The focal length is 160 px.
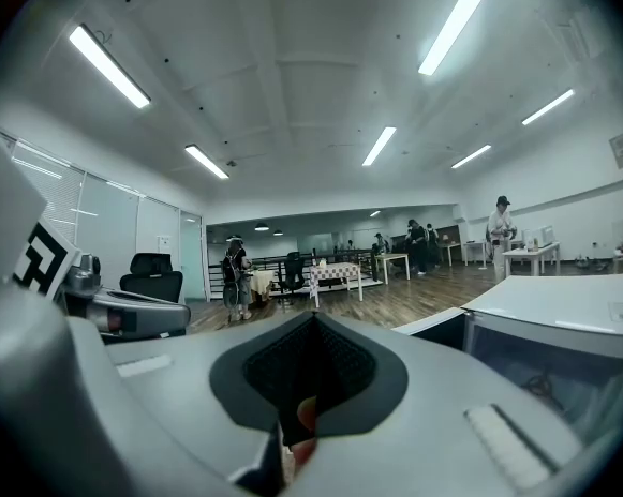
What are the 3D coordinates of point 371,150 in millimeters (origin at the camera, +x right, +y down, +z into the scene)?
(1052, -1702, 2437)

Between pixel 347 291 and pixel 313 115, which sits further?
pixel 347 291

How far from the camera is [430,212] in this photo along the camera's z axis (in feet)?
15.738

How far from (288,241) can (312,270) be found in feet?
8.286

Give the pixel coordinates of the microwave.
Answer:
(557,341)

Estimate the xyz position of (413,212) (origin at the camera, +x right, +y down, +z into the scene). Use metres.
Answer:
(3.570, -1.208, 5.027)

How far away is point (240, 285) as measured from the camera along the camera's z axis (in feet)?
8.942

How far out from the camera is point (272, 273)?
340.2cm

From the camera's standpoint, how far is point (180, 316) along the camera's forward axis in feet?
0.438

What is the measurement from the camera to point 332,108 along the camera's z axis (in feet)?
7.634

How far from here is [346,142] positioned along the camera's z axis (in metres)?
3.276

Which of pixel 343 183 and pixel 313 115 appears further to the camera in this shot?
pixel 343 183

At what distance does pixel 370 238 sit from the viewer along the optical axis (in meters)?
5.441

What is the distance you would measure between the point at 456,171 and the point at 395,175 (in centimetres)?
234.1

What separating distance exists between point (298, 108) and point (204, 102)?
166.4 cm

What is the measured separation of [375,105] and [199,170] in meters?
4.348

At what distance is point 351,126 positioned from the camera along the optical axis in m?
2.777

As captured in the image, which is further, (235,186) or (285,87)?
(235,186)
